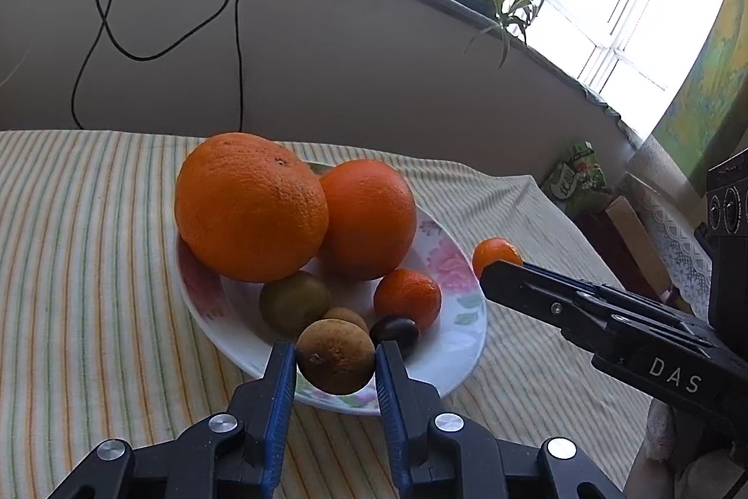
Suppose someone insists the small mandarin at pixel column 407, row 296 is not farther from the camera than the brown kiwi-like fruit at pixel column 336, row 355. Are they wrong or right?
Wrong.
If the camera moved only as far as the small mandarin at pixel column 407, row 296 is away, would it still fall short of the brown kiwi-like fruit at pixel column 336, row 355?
No.
